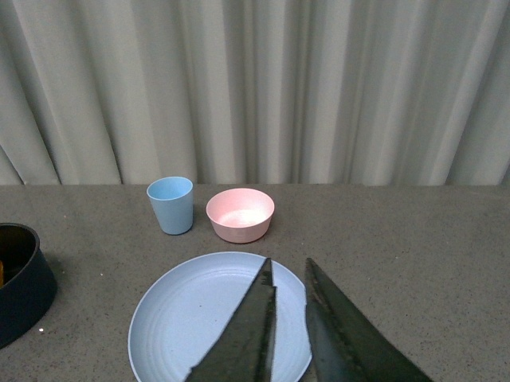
### Does the blue cup have a width above 0.11 m?
[A] Yes
[B] No
B

### Down or up: in the picture, where is the blue cup compared with the plate at pixel (183, 313)?
[A] up
[B] down
A

### Which horizontal direction should the blue cup be moved so that it is in the centre of the image, not off to one side?
[A] right
[B] left
A

